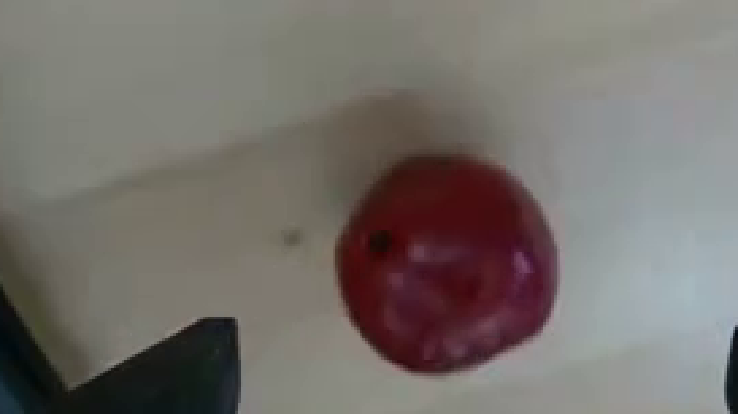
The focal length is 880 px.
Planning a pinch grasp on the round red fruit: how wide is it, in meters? 0.047
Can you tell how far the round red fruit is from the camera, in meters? 0.175
